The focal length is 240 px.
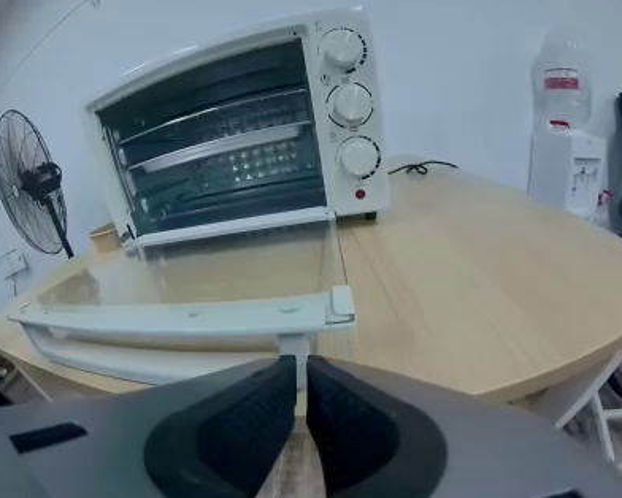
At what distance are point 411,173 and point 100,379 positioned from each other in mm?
699

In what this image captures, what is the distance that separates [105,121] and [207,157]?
0.588ft

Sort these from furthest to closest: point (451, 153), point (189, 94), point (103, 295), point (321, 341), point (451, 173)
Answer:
point (451, 153), point (451, 173), point (189, 94), point (103, 295), point (321, 341)

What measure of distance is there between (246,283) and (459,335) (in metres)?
0.194

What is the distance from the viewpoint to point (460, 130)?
3.330 ft

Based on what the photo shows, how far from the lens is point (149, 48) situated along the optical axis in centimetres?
87.6

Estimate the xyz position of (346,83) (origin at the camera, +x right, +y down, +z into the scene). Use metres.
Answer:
(0.042, -0.185, 0.234)

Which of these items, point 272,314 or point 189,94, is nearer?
point 272,314

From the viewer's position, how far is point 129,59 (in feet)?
2.935

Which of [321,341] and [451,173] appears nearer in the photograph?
[321,341]

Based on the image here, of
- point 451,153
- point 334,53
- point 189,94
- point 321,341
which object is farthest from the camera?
point 451,153

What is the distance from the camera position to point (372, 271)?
0.230 meters

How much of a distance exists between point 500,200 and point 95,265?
29.06 inches

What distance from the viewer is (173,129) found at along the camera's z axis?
0.292 meters

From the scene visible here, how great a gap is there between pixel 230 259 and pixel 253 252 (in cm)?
3.0

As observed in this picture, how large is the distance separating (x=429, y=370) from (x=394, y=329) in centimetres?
3.9

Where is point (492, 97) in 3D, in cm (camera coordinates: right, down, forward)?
(92.0, -74.5, 91.7)

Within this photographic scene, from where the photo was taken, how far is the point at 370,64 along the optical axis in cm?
22.4

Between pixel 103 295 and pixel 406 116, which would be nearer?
pixel 103 295

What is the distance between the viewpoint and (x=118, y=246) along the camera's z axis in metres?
0.426

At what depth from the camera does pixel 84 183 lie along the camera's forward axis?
1.106m

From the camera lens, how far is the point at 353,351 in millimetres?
150

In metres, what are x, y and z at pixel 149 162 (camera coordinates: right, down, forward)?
(-0.249, -0.133, 0.314)
